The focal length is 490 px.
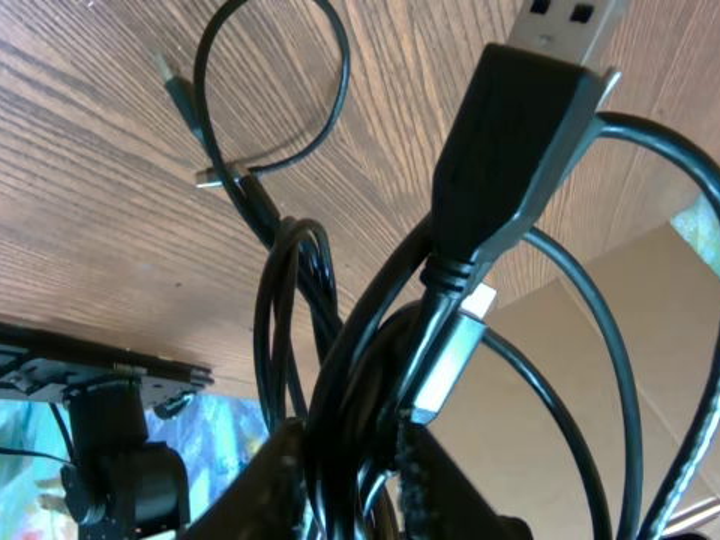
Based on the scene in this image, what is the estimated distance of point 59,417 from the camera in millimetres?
443

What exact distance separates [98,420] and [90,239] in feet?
0.61

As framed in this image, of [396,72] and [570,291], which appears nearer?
[396,72]

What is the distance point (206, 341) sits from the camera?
538 millimetres

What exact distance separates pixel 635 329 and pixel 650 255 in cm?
14.0

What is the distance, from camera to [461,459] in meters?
0.86

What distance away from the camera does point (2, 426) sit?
1.24m

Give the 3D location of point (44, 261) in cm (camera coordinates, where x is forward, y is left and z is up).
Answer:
(33.3, 21.7, 0.6)

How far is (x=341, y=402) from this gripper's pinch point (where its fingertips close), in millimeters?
8

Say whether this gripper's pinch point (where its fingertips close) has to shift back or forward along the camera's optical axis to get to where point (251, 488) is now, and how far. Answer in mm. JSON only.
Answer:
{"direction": "back", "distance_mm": 30}

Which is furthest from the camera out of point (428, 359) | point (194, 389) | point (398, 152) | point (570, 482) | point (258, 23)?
point (570, 482)

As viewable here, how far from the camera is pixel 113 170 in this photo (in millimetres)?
290

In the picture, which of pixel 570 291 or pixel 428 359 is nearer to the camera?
pixel 428 359

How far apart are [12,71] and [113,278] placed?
18.8 centimetres

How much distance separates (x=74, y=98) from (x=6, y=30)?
0.04 m

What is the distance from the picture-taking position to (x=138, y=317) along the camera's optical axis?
44.1 centimetres

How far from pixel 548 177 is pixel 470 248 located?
0.02 metres

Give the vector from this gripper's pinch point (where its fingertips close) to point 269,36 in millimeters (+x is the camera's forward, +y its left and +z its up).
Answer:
(162, 47, 157)

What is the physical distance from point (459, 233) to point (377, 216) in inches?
14.54

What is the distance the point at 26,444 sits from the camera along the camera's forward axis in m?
1.21

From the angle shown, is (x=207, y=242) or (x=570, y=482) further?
(x=570, y=482)

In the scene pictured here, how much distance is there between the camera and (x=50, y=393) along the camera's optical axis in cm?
42.5

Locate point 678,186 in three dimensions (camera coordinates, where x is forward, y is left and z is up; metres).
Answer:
(0.736, -0.485, 0.127)

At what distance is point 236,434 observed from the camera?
1030 millimetres

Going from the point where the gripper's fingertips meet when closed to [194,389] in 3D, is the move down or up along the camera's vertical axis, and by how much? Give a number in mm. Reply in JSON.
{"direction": "down", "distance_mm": 108}

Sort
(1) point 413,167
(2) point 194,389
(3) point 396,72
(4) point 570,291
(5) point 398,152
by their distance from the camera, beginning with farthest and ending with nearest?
(4) point 570,291
(2) point 194,389
(1) point 413,167
(5) point 398,152
(3) point 396,72

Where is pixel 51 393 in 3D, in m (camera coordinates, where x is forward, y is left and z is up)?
(0.427, 0.272, -0.109)
